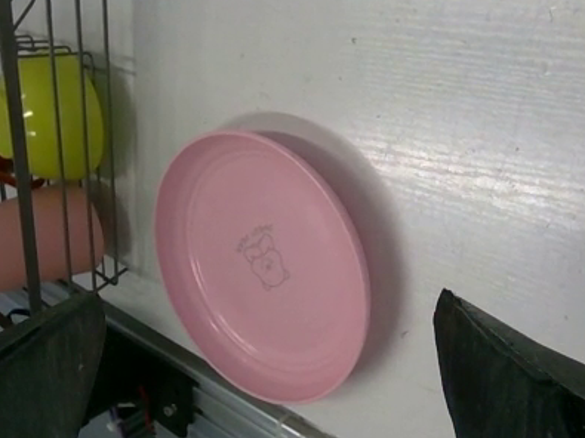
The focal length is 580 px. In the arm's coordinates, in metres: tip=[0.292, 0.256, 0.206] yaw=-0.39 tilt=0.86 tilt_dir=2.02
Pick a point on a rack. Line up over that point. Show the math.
Rack: pixel (9, 61)
Where the gripper would land: (536, 172)
Error right in the image ≈ -0.286 m
Error up in the image ≈ 0.049 m
Image right, in the arm's axes = (cos(yaw), sin(yaw)) = (cos(-0.39), sin(-0.39)) = (0.925, -0.380)
Image up, in the arm's axes = (-sin(yaw), cos(yaw)) = (0.380, 0.925)
Move = error right × image right + error up × image up = -0.286 × (0.925, -0.380) + 0.049 × (0.380, 0.925) = (-0.246, 0.154) m
Goal = tip + move = (0.292, 0.256) + (-0.246, 0.154) = (0.046, 0.410) m
Distance to move = √((-0.246)² + 0.154²) = 0.290 m
Already lined up (within 0.02 m)? 0.290 ≥ 0.02, so no
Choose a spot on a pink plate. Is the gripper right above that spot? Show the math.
Pink plate: pixel (264, 267)
Where the gripper would land: (536, 172)
Error right in the image ≈ -0.178 m
Error up in the image ≈ -0.097 m
Image right, in the arm's axes = (cos(yaw), sin(yaw)) = (cos(-0.39), sin(-0.39)) = (0.925, -0.380)
Image up, in the arm's axes = (-sin(yaw), cos(yaw)) = (0.380, 0.925)
Move = error right × image right + error up × image up = -0.178 × (0.925, -0.380) + (-0.097) × (0.380, 0.925) = (-0.202, -0.022) m
Goal = tip + move = (0.292, 0.256) + (-0.202, -0.022) = (0.090, 0.234) m
Distance to move = √((-0.202)² + (-0.022)²) = 0.203 m
Lined up (within 0.02 m)? 0.203 ≥ 0.02, so no
